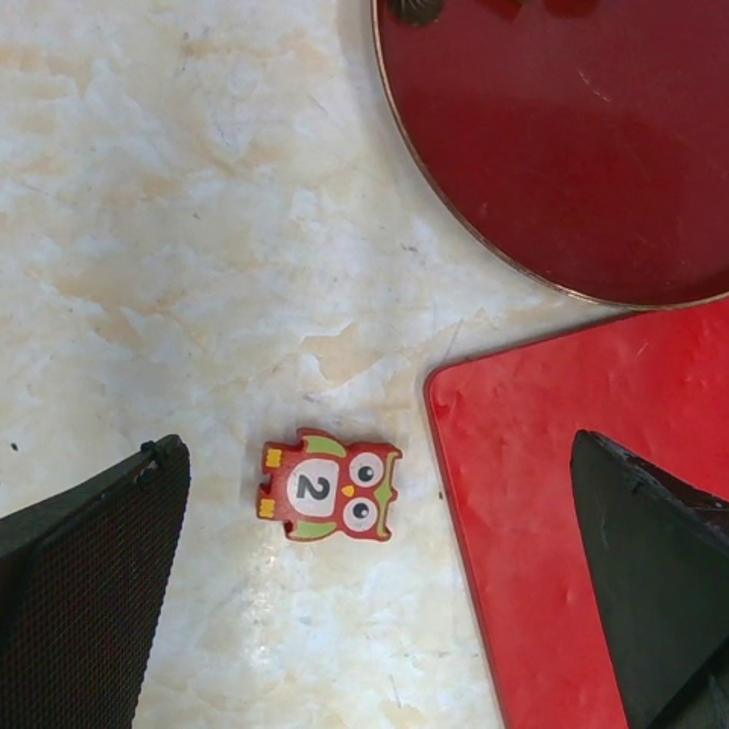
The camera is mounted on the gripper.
Relative to the end effector, the round dark red plate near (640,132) falls on the right.
Relative to the end effector, the red tray near (649,378) falls on the right.
The forward offset of the round dark red plate from the gripper's fingertips along the tool axis is 26 cm.
